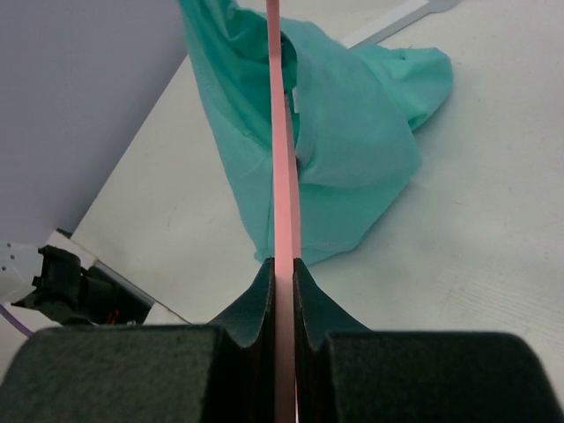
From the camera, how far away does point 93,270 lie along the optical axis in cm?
63.5

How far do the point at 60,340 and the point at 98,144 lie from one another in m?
0.871

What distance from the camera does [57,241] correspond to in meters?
0.736

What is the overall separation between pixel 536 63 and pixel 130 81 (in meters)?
0.786

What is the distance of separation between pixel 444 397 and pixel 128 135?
3.015 feet

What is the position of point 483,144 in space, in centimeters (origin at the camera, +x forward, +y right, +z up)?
(41.7, 23.6, 8.9)

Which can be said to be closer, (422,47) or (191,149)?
(422,47)

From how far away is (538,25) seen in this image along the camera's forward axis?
1.476 ft

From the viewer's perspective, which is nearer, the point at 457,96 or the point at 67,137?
the point at 457,96

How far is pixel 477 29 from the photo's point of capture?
49.1 centimetres

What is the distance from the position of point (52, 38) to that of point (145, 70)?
0.197m

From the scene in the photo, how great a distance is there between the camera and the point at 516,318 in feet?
1.080

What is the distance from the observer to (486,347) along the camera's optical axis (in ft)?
0.109

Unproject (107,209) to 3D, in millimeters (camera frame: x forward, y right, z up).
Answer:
(719, -378, 16)

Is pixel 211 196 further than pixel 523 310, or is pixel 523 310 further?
pixel 211 196

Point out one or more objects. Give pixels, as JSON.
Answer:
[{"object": "hanger", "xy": [282, 177]}, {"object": "shirt", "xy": [352, 132]}]

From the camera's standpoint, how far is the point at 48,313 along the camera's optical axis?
0.483 metres

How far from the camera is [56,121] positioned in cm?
70.5
